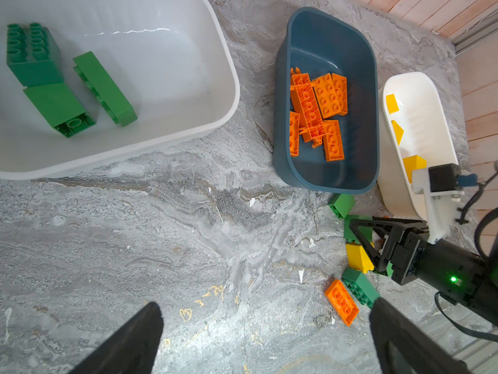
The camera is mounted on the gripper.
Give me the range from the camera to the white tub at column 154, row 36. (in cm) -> About 27.3 centimetres.
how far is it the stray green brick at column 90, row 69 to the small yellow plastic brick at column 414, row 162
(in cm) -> About 51.4 centimetres.
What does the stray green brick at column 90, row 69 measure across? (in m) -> About 0.024 metres.
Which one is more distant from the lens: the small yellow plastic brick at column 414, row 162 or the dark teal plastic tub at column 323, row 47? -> The small yellow plastic brick.
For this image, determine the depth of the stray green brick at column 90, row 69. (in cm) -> About 21.7 centimetres.
